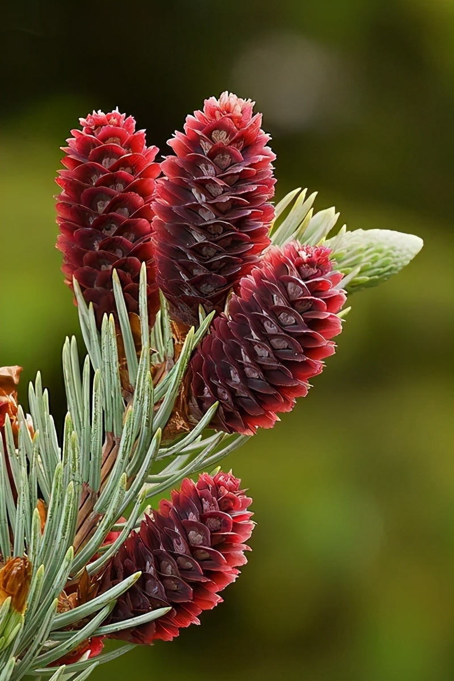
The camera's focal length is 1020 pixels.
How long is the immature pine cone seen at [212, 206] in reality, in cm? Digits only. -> 4.0
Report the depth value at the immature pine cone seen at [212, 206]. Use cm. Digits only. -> 17.3
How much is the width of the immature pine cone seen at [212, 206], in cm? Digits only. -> 2.0
